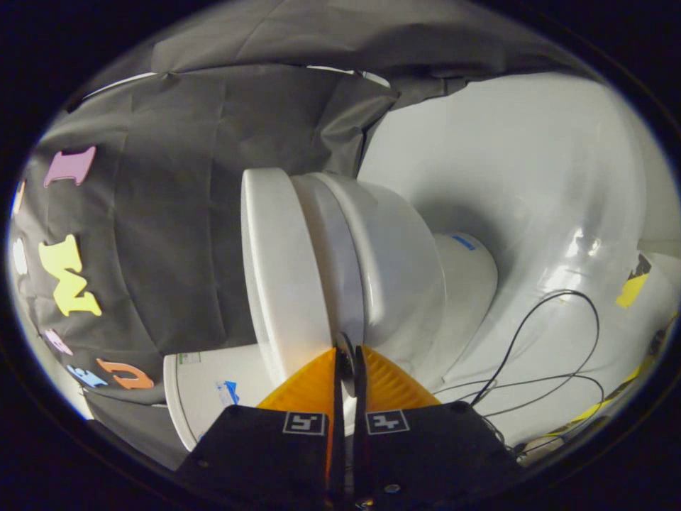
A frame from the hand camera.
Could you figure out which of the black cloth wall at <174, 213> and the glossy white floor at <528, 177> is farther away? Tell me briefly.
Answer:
Probably the black cloth wall.
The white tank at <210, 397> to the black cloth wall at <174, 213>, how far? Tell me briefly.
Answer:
Looks like 69.1 cm.
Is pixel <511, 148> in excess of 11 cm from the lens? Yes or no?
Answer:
yes
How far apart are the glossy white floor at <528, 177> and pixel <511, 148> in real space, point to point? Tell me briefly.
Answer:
6.6 cm
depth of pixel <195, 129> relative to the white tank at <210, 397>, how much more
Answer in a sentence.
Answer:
That's about 18.8 cm.
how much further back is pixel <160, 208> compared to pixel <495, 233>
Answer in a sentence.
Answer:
It's 30.2 cm farther away.
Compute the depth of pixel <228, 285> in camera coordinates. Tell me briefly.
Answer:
Looks like 90.5 cm.
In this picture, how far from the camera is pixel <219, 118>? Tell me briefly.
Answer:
About 54.9 cm from the camera.
